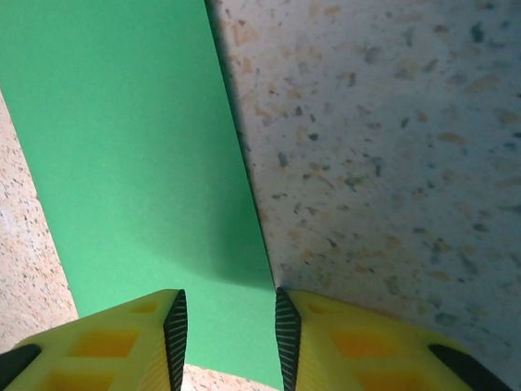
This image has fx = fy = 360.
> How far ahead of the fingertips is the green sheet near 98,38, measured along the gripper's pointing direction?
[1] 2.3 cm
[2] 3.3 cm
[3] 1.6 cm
[2]
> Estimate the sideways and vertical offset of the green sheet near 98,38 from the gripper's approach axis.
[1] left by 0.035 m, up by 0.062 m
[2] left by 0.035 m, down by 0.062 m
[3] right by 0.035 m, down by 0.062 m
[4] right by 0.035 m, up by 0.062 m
[1]
